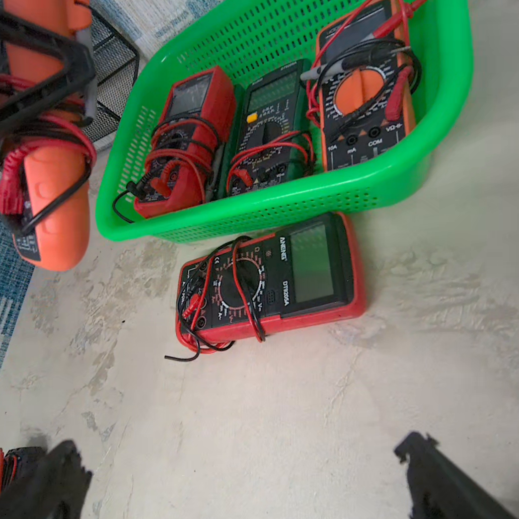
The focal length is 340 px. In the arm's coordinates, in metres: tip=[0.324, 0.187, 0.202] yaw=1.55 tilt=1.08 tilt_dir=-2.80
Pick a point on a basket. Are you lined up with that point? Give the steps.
Basket: at (256, 33)
Where the gripper would land, going straight down: (396, 469)
Gap right in the picture ≈ -0.051 m
Gap up in the picture ≈ 0.420 m
Picture right, in the arm's axes = (cos(yaw), sin(yaw)) = (cos(1.55), sin(1.55)) = (0.021, 1.000)
Picture up, in the arm's axes = (-sin(yaw), cos(yaw)) = (-1.000, 0.021)
Move = gap right * picture right + gap up * picture up = -0.051 * (0.021, 1.000) + 0.420 * (-1.000, 0.021) = (-0.421, -0.042) m
Goal = tip + move = (0.324, 0.187) + (-0.421, -0.042) = (-0.097, 0.145) m
Length of the move = sqrt((-0.421)^2 + (-0.042)^2) = 0.423 m
Lined up (within 0.02 m)? 0.423 >= 0.02, so no
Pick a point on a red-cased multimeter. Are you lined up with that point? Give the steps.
Red-cased multimeter: at (299, 266)
Where the gripper would land, going straight down: (396, 469)
Gap right in the picture ≈ -0.041 m
Gap up in the picture ≈ 0.142 m
Picture right, in the arm's axes = (cos(yaw), sin(yaw)) = (cos(1.55), sin(1.55)) = (0.021, 1.000)
Picture up, in the arm's axes = (-sin(yaw), cos(yaw)) = (-1.000, 0.021)
Move = gap right * picture right + gap up * picture up = -0.041 * (0.021, 1.000) + 0.142 * (-1.000, 0.021) = (-0.143, -0.038) m
Goal = tip + move = (0.324, 0.187) + (-0.143, -0.038) = (0.181, 0.149) m
Length of the move = sqrt((-0.143)^2 + (-0.038)^2) = 0.148 m
Lined up (within 0.02 m)? 0.148 >= 0.02, so no
